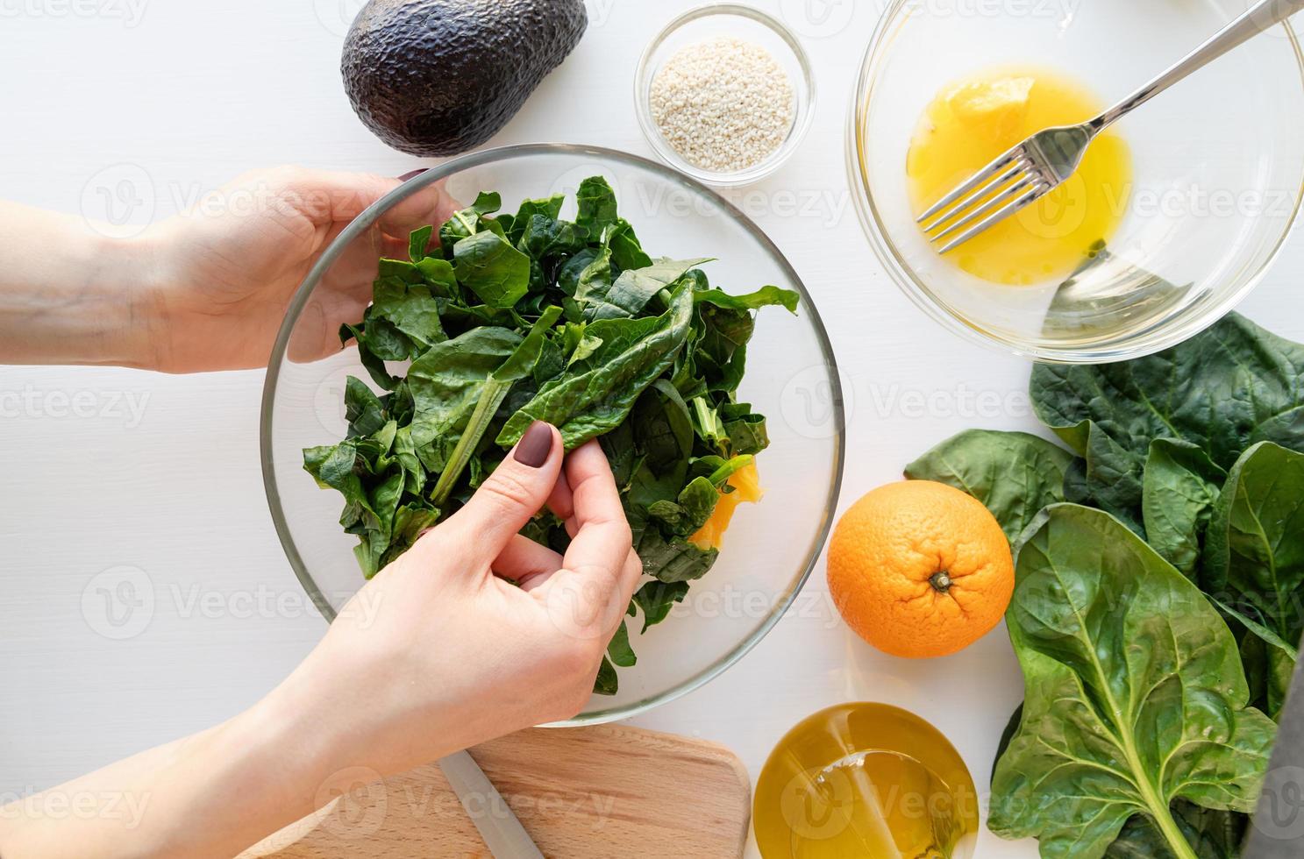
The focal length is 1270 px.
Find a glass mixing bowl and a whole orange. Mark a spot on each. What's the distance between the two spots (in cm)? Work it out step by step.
Glass mixing bowl: at (770, 387), depth ≈ 51.1 cm
Whole orange: at (920, 569), depth ≈ 49.4 cm
Difference across the image ≈ 9.1 cm
Depth difference = 51.1 − 49.4 = 1.7 cm
Total distance = √(difference across the image² + depth difference²) = √(9.1² + 1.7²) = 9.3 cm
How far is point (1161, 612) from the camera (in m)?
0.519
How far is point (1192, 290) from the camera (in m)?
0.536
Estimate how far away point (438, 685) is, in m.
0.424
